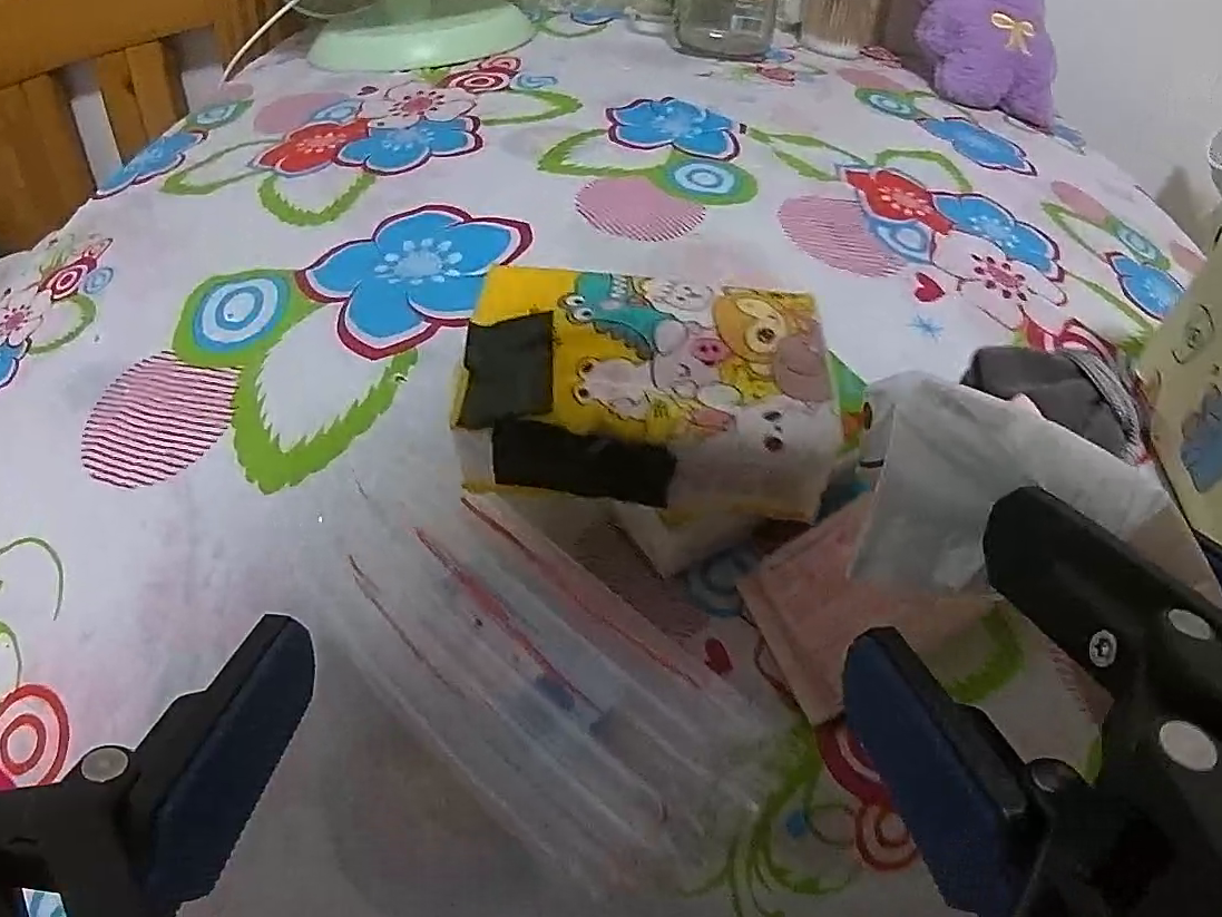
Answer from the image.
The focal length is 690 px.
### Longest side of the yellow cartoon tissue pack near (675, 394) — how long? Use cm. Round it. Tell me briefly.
Roughly 7 centimeters at its longest.

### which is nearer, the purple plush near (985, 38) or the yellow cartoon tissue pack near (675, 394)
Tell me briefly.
That would be the yellow cartoon tissue pack.

